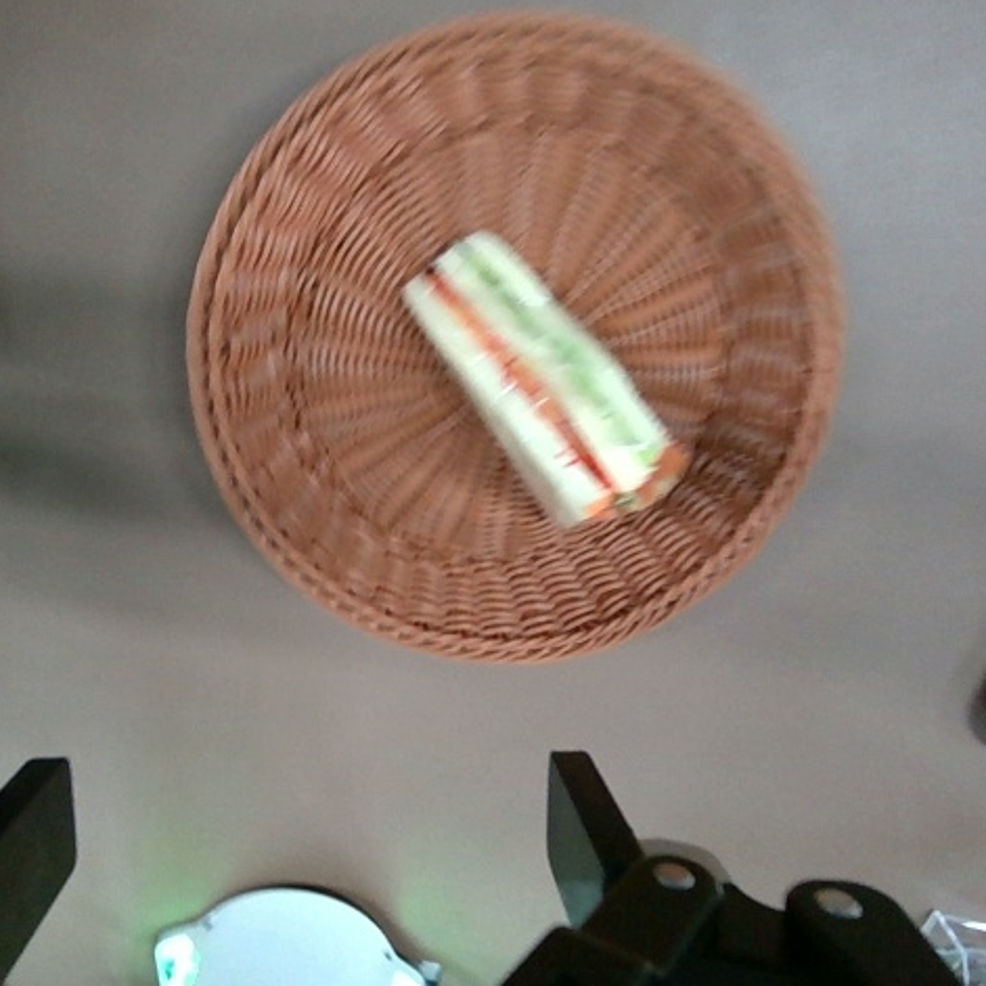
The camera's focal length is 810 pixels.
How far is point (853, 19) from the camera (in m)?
0.360
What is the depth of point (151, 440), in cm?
44.0
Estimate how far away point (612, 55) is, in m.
0.319
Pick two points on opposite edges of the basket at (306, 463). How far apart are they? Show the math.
Physical size ≈ 28.9 cm
Edge pixels: (189, 338), (842, 338)
Size in pixels = 842 - 189 = 653 px
